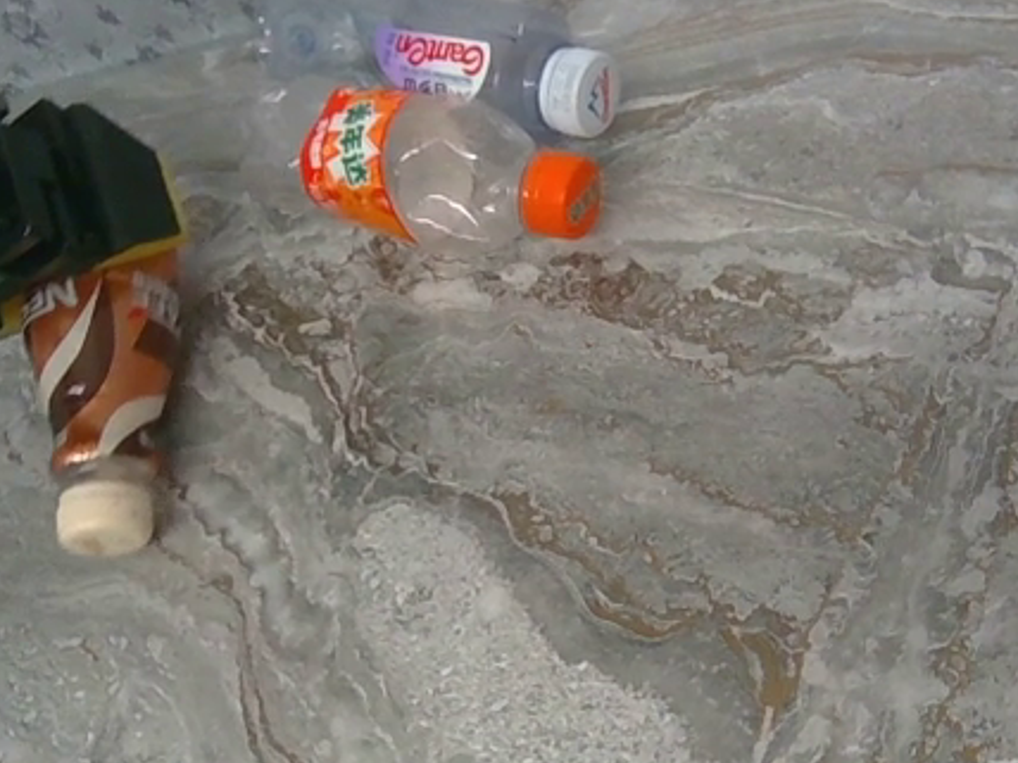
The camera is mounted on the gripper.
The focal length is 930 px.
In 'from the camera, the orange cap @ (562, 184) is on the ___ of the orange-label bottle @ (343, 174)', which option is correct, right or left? Right.
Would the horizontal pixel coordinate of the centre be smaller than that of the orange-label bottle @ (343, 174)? No.
